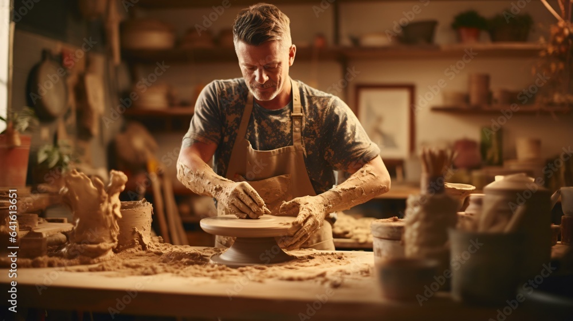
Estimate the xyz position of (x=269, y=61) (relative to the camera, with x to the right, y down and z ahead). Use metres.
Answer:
(-0.08, -0.50, 2.58)

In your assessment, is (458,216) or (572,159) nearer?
(458,216)

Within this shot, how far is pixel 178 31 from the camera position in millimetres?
6082

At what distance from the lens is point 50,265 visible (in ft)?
6.89

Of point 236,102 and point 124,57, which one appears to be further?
point 124,57

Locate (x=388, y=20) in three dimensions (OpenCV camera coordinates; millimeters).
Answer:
(1106, -1509, 5586)

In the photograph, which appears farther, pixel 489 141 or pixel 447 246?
pixel 489 141

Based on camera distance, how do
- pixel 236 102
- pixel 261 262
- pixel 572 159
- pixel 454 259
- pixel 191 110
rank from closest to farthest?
1. pixel 454 259
2. pixel 261 262
3. pixel 236 102
4. pixel 572 159
5. pixel 191 110

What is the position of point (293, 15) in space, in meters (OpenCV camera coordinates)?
(0.07, -1.63, 5.81)

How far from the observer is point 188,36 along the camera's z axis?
18.4 ft

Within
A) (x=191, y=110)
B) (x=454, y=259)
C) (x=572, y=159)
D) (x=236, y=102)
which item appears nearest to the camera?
(x=454, y=259)

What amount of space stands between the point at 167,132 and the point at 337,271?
4.38m

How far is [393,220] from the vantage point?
212cm

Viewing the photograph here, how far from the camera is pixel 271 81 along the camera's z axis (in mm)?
2635

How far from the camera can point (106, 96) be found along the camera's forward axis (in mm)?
5594

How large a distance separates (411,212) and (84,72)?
13.7 ft

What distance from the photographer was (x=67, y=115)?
16.0 ft

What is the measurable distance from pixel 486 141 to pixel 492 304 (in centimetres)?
410

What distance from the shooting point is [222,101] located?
291 cm

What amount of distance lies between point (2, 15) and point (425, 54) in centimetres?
394

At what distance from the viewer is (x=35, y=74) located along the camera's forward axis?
4.37 meters

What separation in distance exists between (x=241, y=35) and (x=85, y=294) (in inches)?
56.5

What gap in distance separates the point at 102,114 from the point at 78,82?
559mm
